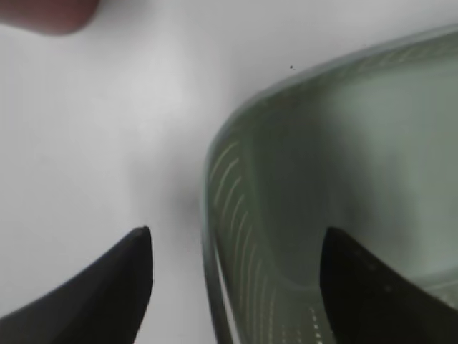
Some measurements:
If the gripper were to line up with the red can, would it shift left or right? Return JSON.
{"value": "left"}

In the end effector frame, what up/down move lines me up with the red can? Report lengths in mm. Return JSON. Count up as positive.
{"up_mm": 75}

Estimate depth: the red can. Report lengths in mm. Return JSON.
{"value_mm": 141}

